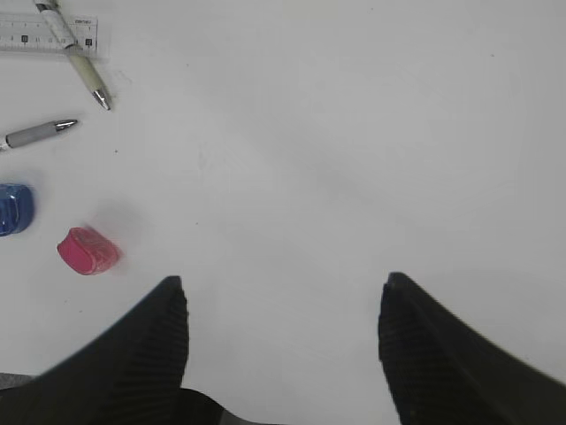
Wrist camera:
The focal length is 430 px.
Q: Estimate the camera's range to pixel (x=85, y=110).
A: 348 mm
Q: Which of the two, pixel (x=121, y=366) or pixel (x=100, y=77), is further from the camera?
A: pixel (x=100, y=77)
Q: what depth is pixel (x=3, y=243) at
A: 357 mm
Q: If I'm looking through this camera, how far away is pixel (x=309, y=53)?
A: 340 mm
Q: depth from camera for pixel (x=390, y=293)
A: 107 mm
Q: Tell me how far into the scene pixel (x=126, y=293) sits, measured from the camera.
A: 356 mm
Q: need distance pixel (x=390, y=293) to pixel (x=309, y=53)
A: 269 mm
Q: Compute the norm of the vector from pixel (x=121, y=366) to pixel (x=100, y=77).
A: 319 mm
